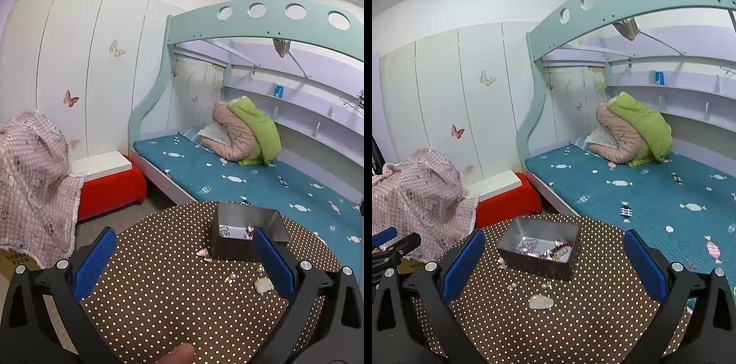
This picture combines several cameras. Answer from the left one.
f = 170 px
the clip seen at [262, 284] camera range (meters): 0.24
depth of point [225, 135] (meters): 1.40
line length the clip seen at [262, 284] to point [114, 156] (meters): 1.32
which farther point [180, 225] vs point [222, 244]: point [180, 225]
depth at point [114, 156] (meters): 1.30
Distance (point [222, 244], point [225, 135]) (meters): 1.28
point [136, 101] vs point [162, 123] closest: point [136, 101]
